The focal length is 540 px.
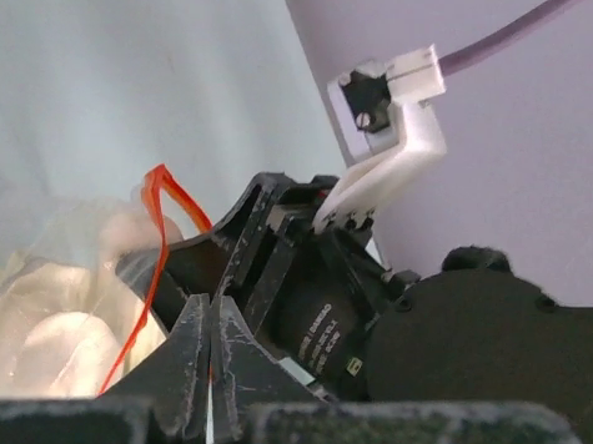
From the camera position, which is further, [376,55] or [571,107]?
[376,55]

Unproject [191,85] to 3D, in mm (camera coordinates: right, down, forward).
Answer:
(-119, -154, 600)

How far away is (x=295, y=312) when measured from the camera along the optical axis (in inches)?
9.16

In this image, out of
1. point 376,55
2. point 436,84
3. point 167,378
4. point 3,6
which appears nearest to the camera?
point 167,378

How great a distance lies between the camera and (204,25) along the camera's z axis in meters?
0.644

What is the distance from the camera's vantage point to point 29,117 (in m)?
0.449

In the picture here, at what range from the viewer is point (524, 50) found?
677 millimetres

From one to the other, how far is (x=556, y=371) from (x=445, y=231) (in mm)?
652

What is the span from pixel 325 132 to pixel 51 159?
0.399 m

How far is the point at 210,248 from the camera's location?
248 millimetres

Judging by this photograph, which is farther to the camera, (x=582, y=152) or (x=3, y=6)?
(x=582, y=152)

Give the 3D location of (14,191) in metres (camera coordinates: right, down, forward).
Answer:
(-0.236, -0.026, 0.422)

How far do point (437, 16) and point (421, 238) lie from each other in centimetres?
29.8

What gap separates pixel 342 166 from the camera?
29.98 inches

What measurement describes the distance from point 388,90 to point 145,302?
165mm

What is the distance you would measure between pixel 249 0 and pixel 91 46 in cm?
27.1

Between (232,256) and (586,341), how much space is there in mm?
134

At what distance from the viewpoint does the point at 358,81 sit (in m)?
0.223

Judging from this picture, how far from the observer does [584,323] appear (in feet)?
0.491

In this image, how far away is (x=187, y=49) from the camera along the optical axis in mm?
612

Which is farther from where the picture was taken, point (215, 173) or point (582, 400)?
point (215, 173)

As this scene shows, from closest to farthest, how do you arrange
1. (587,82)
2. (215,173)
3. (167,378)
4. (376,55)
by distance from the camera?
(167,378), (215,173), (587,82), (376,55)

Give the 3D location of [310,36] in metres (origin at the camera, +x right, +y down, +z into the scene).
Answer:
(0.018, -0.284, 0.847)
